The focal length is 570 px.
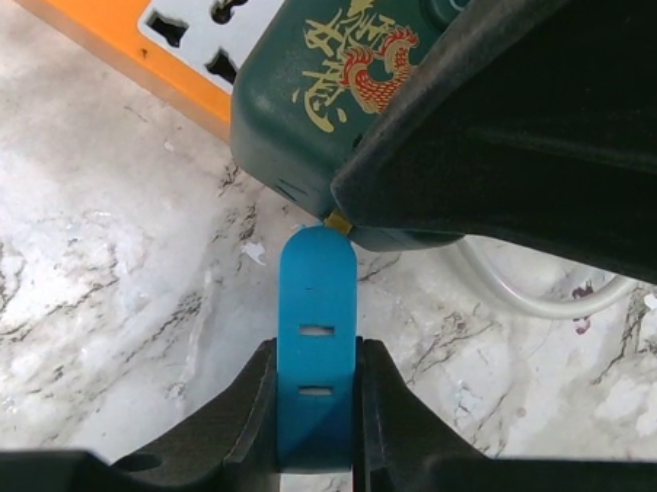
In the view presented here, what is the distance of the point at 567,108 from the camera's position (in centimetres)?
7.6

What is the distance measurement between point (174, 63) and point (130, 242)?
58 mm

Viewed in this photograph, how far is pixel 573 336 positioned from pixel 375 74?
0.515 feet

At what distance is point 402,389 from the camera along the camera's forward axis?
10.6cm

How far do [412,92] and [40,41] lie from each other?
5.95 inches

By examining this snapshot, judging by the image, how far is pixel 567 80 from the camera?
0.072m

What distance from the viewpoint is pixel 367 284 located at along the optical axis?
0.204m

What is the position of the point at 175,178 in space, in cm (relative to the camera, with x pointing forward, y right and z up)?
(19.2, -5.0, 2.2)

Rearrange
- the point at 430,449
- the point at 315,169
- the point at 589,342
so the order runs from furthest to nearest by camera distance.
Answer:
1. the point at 589,342
2. the point at 315,169
3. the point at 430,449

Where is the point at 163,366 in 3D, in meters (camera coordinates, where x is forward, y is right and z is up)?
(0.185, -0.053, -0.039)

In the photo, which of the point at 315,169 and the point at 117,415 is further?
the point at 117,415

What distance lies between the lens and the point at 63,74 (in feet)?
0.613

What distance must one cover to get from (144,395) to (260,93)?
115 millimetres

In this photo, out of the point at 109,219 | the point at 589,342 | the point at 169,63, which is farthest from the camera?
the point at 589,342

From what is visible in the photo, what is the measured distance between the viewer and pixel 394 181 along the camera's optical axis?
0.326 feet

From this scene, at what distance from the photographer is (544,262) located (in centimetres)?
22.2

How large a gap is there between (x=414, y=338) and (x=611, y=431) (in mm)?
95

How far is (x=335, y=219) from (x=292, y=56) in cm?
3.9

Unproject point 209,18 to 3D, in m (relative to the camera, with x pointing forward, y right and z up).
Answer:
(0.166, -0.033, 0.064)

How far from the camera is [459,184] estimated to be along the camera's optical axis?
0.096 m

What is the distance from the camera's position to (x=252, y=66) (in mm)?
111

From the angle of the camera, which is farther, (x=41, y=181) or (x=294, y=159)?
(x=41, y=181)

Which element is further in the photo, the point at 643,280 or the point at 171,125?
the point at 171,125
